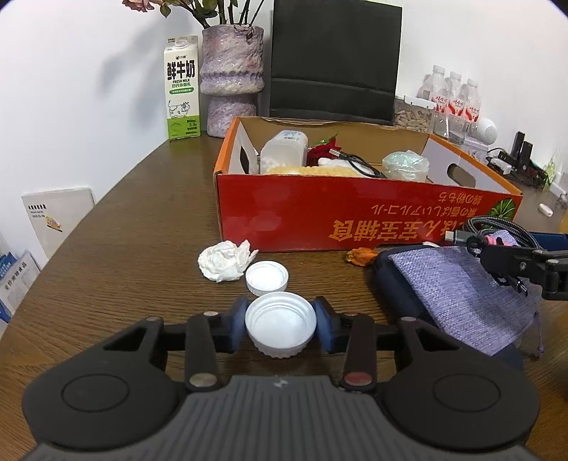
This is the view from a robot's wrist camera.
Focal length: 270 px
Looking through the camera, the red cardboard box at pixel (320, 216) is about 7.9 inches away.
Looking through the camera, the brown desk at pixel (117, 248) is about 8.6 inches away.
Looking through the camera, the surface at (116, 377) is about 2.0 inches away.
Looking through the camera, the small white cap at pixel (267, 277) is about 7.3 inches away.
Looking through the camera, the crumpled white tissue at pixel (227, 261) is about 7.5 inches away.
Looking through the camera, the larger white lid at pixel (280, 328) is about 5.2 inches away.
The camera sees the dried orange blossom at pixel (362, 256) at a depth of 8.2 inches.
